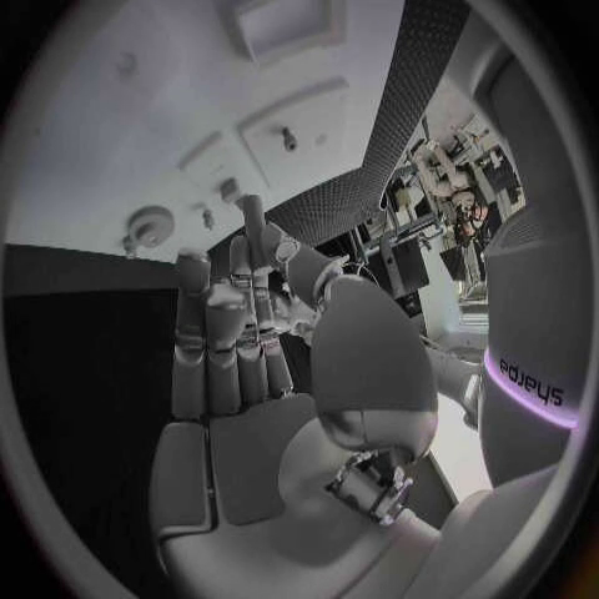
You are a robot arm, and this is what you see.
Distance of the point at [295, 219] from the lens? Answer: around 36.1 cm
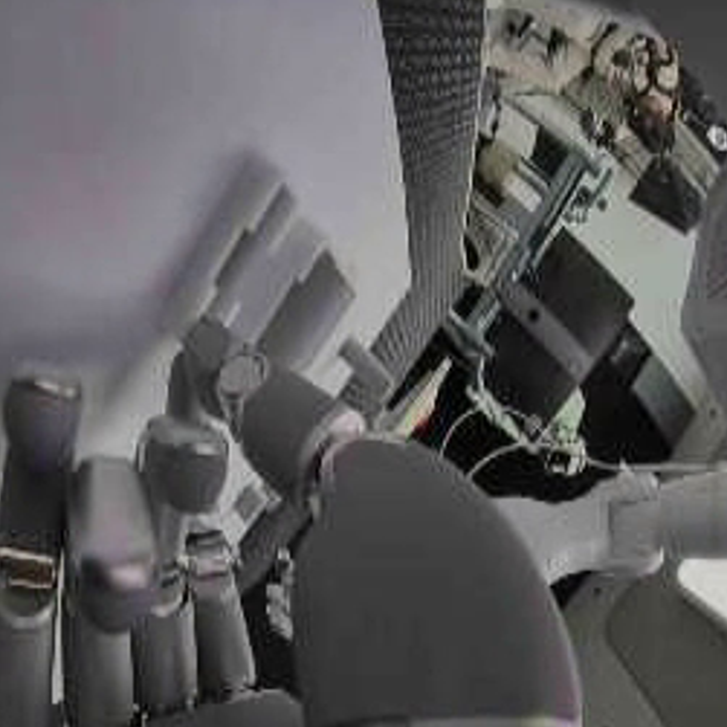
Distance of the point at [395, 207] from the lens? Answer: around 24.5 cm
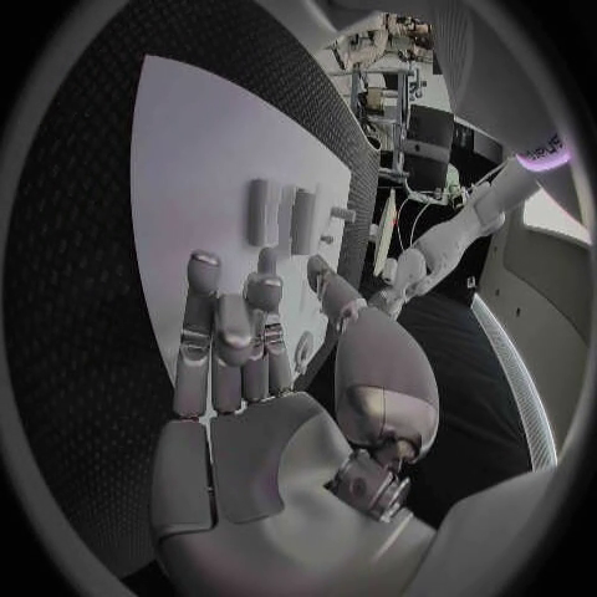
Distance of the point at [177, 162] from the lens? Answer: around 8.3 cm
